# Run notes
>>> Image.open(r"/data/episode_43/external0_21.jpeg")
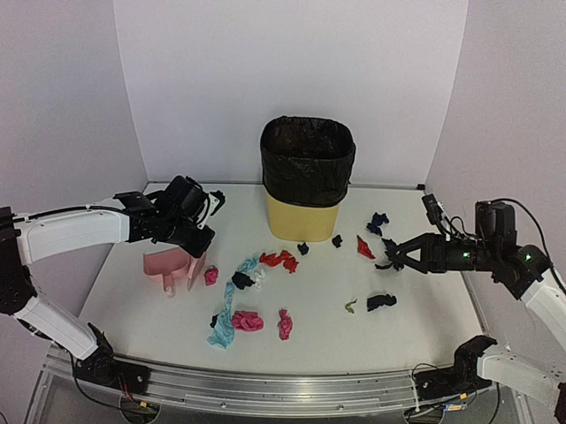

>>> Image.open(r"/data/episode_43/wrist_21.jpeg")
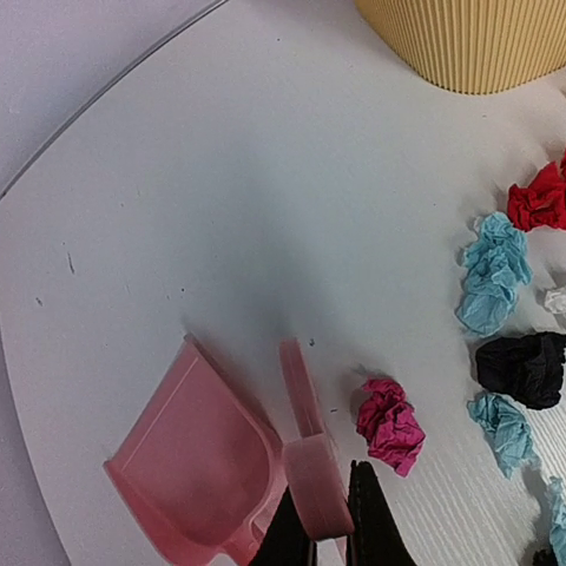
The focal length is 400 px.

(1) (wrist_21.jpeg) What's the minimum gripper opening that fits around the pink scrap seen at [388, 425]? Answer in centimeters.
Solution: 3.3
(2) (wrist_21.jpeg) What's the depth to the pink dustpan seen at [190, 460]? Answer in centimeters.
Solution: 26.0
